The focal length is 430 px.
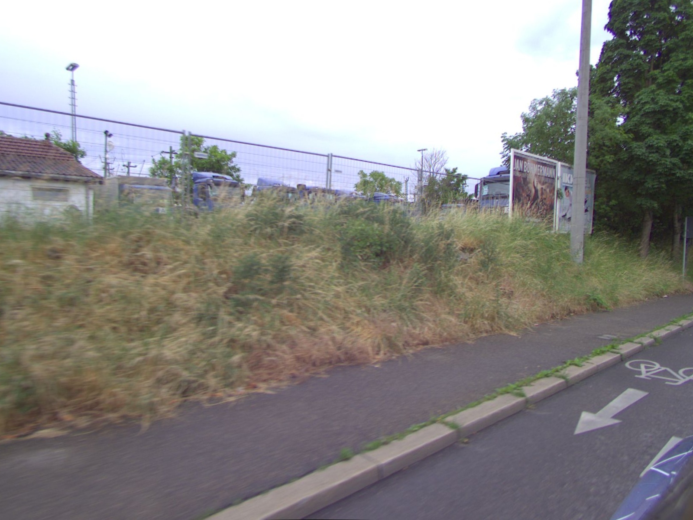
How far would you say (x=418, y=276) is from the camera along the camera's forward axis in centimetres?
728

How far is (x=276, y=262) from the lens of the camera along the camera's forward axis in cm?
579

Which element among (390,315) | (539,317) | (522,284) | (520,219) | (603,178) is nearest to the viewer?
(390,315)

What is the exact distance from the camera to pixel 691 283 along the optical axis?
63.8 feet

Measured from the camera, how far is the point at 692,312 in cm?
1150

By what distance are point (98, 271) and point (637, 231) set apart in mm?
28268

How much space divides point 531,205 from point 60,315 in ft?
51.6

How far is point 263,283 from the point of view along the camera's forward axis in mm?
5803

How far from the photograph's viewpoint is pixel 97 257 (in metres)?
5.25

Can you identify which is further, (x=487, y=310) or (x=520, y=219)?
(x=520, y=219)

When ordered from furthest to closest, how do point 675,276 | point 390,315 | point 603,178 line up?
point 603,178, point 675,276, point 390,315

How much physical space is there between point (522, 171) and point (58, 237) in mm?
14641

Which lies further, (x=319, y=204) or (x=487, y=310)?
(x=319, y=204)

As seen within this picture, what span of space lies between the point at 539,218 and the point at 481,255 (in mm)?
5564

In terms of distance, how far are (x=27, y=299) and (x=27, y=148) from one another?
2059 centimetres

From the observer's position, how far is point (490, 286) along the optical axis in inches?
365

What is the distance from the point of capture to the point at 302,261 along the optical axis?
710 cm

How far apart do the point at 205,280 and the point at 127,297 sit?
3.56 feet

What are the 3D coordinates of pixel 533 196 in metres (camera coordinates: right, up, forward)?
(6.95, 2.29, 16.48)

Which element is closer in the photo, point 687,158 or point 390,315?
point 390,315

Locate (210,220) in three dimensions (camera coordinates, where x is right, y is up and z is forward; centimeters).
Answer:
(-216, 60, 668)

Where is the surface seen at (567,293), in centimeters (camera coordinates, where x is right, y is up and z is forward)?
(512, -73, 1035)

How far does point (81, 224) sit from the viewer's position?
5684mm
